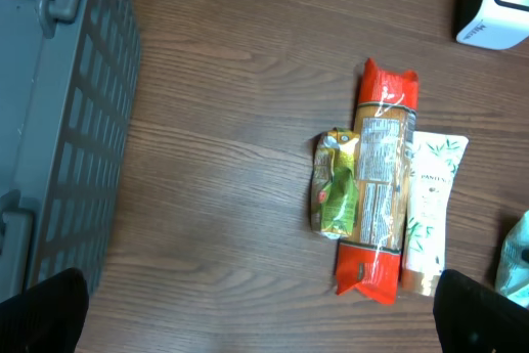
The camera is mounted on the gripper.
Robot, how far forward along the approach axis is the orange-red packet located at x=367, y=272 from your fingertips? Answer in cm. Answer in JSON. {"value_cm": 23.2}
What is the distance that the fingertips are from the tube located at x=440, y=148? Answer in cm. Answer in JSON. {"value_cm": 42.8}
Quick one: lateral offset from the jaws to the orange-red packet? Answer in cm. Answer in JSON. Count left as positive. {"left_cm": -13.4}
